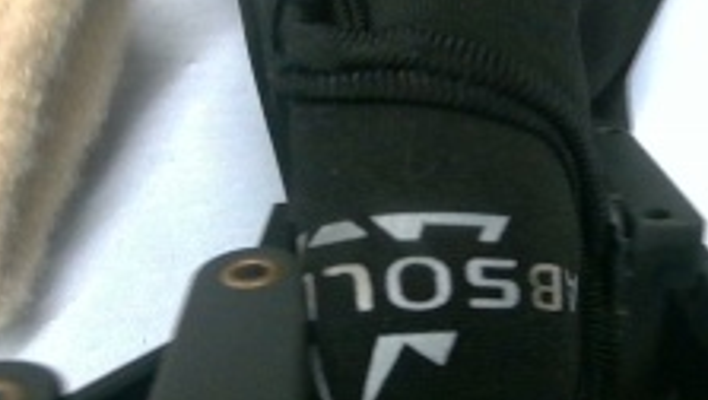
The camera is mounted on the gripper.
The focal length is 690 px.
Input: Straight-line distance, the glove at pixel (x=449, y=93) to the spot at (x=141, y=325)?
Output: 2.9 in
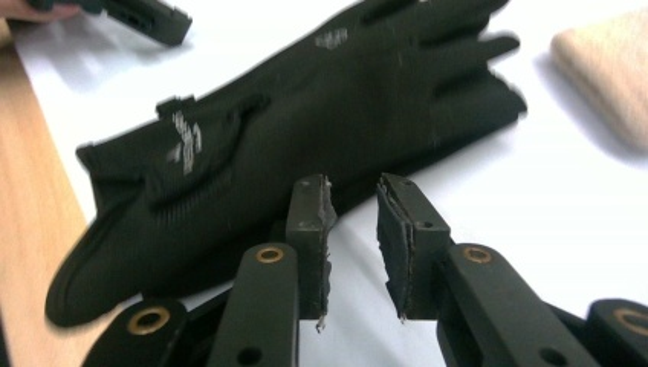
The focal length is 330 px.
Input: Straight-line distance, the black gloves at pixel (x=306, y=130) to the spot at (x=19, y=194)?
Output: 6.0 in
